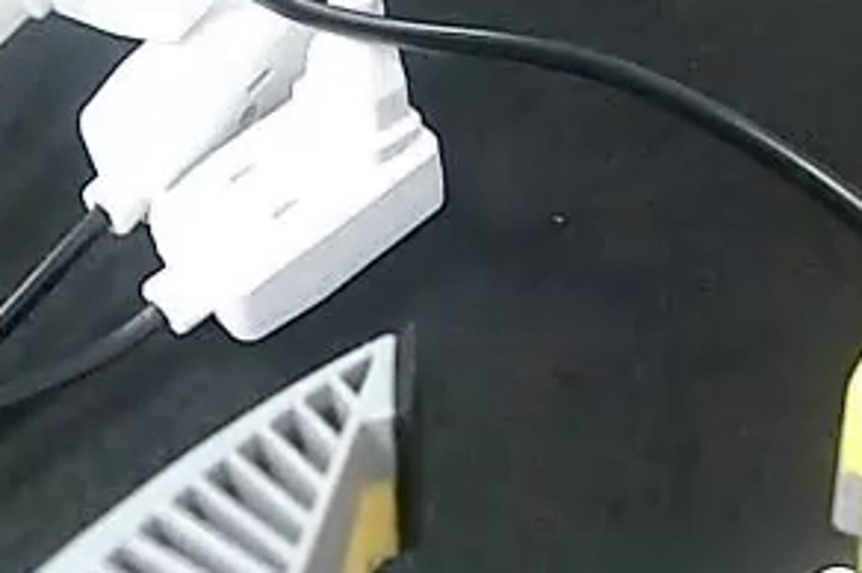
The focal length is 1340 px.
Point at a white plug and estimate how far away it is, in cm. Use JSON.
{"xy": [178, 95], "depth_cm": 24.5}
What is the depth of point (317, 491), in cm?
10.2
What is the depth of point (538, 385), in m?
0.237
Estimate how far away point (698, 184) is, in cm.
26.5
